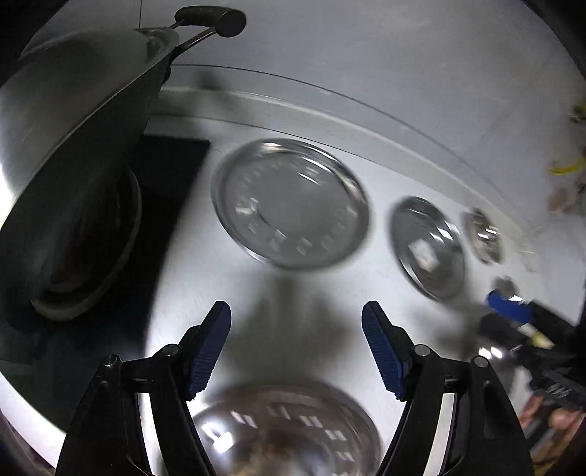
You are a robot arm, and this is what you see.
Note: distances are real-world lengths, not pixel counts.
measured distance the point at (405,112) to the point at (411,87)	4.9 centimeters.
point-to-point distance the point at (159,225)–the point at (375,105)	34.9 centimeters.
the point at (159,225) vs the point at (375,105) farther	The point at (375,105).
depth to the point at (188,279)	19.6 centimeters.
camera-nearest of the point at (263,402) and the point at (405,112)	The point at (263,402).
viewer distance to the point at (411,87)	24.4 centimeters.
direct distance the point at (263,402)–the point at (188,279)	13.3 centimeters.
